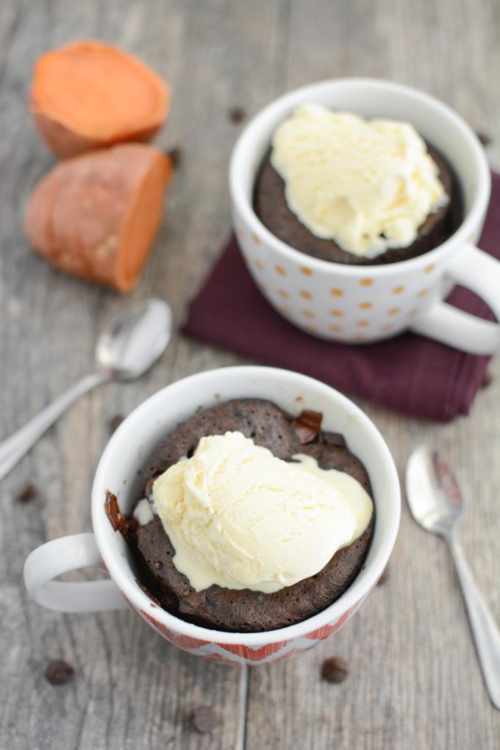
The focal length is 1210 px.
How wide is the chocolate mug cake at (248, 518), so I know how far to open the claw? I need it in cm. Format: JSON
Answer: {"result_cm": 8.2}
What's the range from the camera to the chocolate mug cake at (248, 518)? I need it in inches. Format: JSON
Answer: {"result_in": 15.6}
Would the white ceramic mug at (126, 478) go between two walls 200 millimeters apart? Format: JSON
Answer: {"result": true}
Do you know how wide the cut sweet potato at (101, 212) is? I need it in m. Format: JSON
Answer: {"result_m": 0.058}
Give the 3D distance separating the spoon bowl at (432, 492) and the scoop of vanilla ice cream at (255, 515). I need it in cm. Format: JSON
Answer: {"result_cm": 12.0}
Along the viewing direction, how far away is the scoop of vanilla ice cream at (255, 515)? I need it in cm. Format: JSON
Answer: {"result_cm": 39.6}
